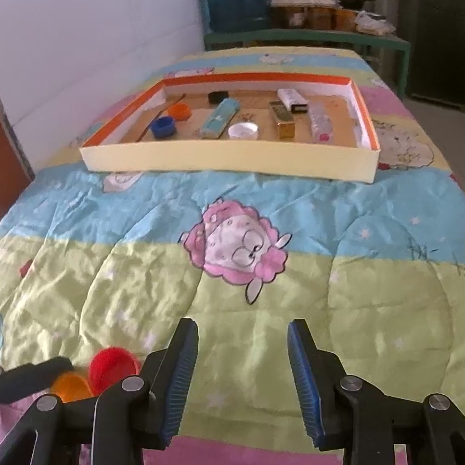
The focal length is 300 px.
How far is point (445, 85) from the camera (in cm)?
156.4
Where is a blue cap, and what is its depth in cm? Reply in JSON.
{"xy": [164, 128], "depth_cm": 31.5}
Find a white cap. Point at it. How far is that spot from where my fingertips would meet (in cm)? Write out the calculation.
Where the fingertips would meet: pixel (247, 330), depth ≈ 12.9 cm
White cap: pixel (243, 131), depth ≈ 30.5 cm
Forward = object depth − fingertip depth = 30.5 − 12.9 = 17.6 cm
Right of the fingertips ≈ -0.3 cm
Down from the fingertips ≈ -16.4 cm
Distance = √(forward² + right² + down²) = √(17.6² + (-0.3)² + (-16.4)²) = 24.1 cm
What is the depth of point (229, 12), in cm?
89.8
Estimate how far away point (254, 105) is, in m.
0.363
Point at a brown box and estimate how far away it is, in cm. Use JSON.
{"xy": [283, 120], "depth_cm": 29.0}
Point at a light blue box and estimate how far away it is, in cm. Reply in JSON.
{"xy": [220, 118], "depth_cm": 31.6}
